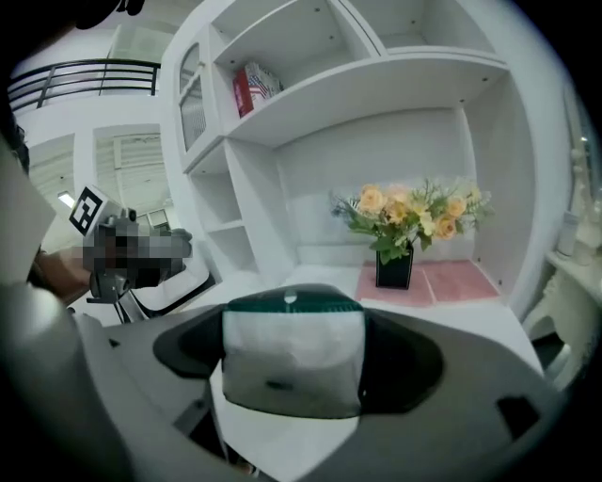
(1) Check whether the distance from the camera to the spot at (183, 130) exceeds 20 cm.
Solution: yes
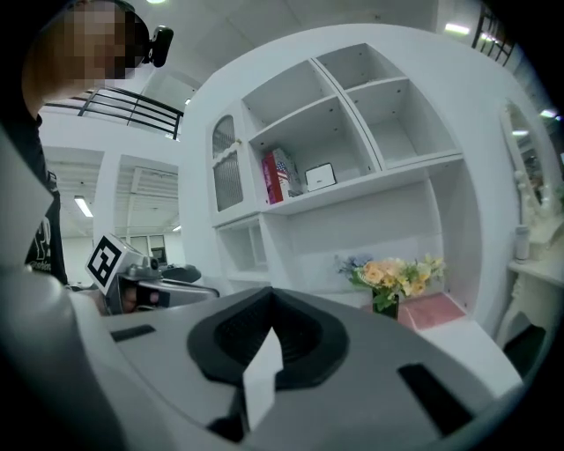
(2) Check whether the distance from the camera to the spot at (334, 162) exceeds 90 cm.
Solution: no
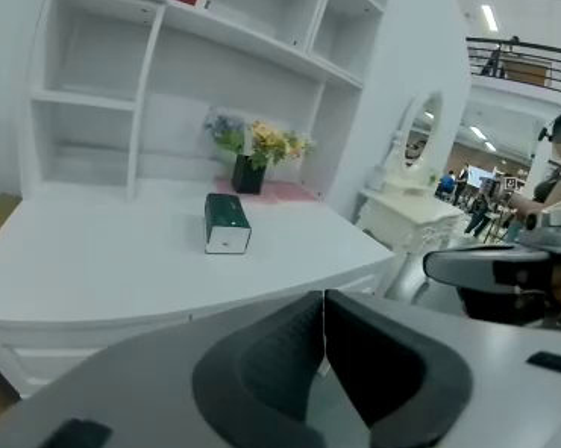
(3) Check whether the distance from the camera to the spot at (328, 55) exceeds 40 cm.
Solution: yes
